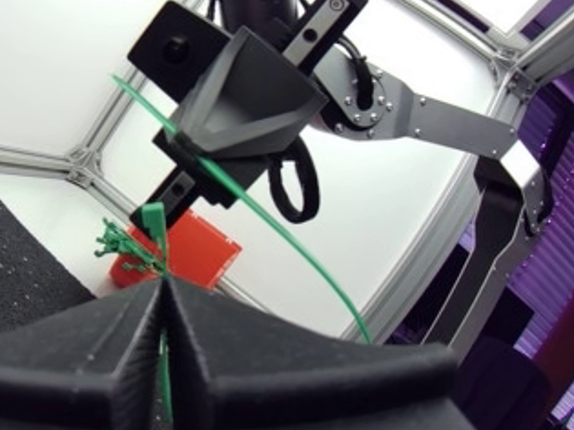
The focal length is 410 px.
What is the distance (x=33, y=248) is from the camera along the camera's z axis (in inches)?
18.08

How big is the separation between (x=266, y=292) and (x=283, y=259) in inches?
3.04

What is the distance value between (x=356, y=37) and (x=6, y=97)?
2.329 feet

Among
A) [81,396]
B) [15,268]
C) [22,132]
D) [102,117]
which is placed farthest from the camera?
[102,117]

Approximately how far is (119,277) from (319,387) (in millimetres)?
584

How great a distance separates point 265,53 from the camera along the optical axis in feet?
0.54

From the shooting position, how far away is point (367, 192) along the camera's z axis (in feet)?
2.77

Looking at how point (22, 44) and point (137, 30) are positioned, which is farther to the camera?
point (137, 30)

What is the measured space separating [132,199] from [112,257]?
261mm

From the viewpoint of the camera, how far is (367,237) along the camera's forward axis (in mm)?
848

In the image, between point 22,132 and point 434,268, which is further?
point 434,268

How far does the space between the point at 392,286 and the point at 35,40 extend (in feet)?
2.63

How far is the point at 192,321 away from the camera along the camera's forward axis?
2.63 inches

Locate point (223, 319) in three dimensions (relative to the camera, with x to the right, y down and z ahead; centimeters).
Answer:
(-1.0, 1.8, 6.9)

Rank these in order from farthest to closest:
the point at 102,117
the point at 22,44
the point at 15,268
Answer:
the point at 102,117 > the point at 22,44 > the point at 15,268

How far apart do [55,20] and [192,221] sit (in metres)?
0.43

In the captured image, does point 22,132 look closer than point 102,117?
Yes

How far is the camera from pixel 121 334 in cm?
5.8

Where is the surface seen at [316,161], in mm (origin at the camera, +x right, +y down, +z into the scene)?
(62, -108, 847)

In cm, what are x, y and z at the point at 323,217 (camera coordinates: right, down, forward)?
(7.6, 0.6, 85.2)

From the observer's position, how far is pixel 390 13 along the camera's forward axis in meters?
0.83

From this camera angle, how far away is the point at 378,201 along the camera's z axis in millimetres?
844

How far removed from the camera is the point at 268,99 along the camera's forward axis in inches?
6.60
